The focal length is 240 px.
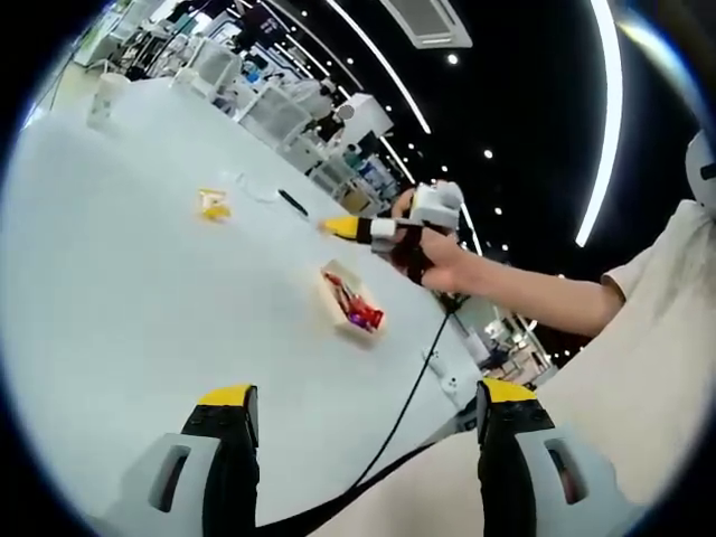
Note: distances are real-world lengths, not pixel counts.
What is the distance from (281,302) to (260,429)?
20.1 cm

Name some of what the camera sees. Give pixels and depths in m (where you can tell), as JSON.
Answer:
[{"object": "white cup", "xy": [103, 95]}, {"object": "container", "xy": [354, 302], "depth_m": 0.494}, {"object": "black cable", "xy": [403, 413]}]

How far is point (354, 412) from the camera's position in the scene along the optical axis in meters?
0.307

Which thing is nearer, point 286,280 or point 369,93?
point 286,280

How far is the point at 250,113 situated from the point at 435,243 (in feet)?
5.662

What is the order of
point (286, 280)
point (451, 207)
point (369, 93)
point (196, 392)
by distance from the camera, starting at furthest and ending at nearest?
point (369, 93) → point (286, 280) → point (451, 207) → point (196, 392)

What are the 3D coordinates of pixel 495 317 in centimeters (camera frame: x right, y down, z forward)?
(310.6, 99.6, 496.0)

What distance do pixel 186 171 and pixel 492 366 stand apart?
593.3 cm

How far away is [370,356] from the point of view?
0.464m

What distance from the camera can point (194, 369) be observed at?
0.166 meters

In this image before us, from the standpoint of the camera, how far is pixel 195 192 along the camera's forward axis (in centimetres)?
31.2

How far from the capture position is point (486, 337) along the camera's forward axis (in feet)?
16.124

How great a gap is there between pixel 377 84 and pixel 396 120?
1.083m

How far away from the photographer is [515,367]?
4.580m

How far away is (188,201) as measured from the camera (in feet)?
0.944

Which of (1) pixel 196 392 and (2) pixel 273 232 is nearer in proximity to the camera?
(1) pixel 196 392

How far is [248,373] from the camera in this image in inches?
8.61

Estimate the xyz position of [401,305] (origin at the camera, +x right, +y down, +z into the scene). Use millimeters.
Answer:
(149, 123, 935)
